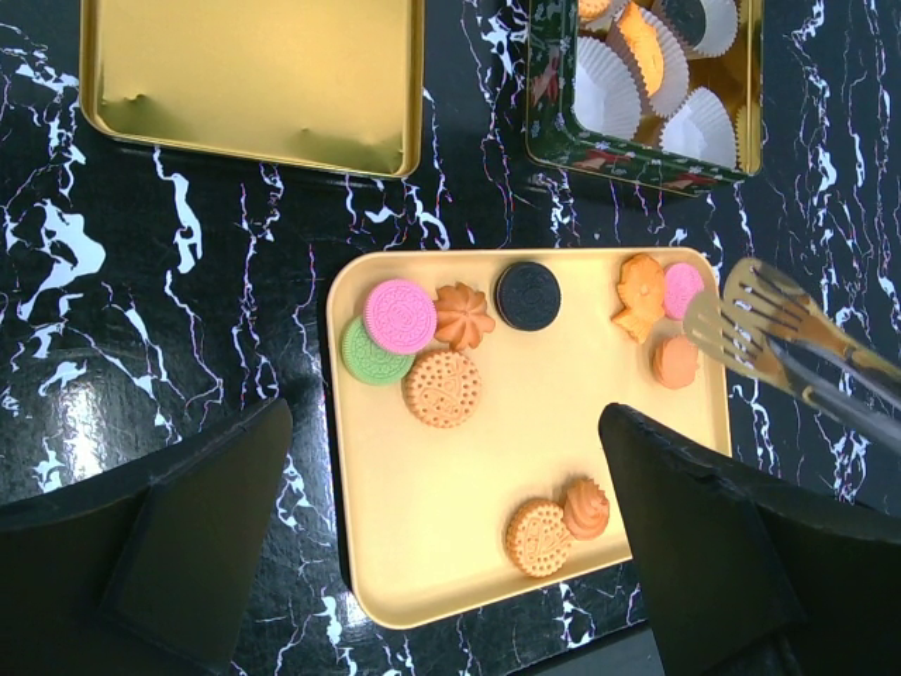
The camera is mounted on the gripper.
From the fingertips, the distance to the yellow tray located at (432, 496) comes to 0.204 m.
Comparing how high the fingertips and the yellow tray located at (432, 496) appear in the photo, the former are higher.
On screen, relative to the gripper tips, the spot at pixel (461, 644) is lower.
